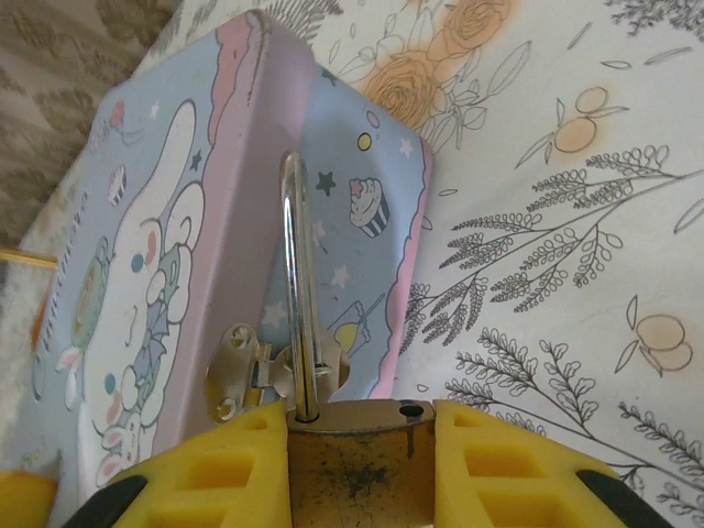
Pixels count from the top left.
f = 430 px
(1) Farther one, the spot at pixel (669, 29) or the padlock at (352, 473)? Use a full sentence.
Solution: Between the spot at pixel (669, 29) and the padlock at (352, 473), the greater distance from the camera belongs to the spot at pixel (669, 29).
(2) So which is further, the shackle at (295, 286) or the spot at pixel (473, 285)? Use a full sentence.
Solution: Of the shackle at (295, 286) and the spot at pixel (473, 285), the one sitting further away is the spot at pixel (473, 285).
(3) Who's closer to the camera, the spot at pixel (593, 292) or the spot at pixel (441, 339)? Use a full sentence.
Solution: Between the spot at pixel (593, 292) and the spot at pixel (441, 339), the one closer to the camera is the spot at pixel (593, 292).
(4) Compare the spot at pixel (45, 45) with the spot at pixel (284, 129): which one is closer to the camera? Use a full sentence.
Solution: Between the spot at pixel (284, 129) and the spot at pixel (45, 45), the nearer to the camera turns out to be the spot at pixel (284, 129).
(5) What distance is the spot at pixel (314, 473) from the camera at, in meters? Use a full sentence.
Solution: The picture puts the spot at pixel (314, 473) at a depth of 0.076 meters.
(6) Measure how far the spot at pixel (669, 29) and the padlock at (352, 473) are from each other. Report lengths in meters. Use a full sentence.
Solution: From the spot at pixel (669, 29) to the padlock at (352, 473) it is 0.139 meters.
